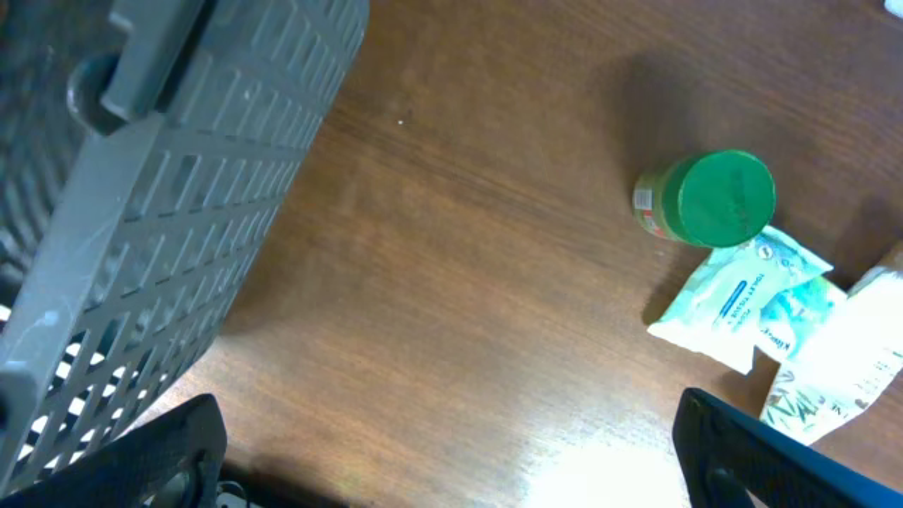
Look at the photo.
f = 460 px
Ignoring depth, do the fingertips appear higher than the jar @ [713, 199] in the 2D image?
No.
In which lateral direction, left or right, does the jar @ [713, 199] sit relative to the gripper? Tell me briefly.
Right, no doubt.
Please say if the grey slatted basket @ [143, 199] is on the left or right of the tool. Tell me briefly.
That's left.
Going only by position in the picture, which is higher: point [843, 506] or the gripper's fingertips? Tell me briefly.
The gripper's fingertips are higher in the picture.
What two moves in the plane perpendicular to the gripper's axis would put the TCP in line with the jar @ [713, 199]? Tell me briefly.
You'd move 17.4 centimetres right and 2.9 centimetres down.
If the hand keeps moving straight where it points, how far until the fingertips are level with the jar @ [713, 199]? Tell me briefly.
22.0 centimetres more.
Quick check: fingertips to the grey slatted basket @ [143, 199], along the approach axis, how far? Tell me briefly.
Approx. 8.4 centimetres.
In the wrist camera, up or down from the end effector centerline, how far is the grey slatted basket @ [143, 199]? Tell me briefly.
A correction of 1.8 centimetres up.
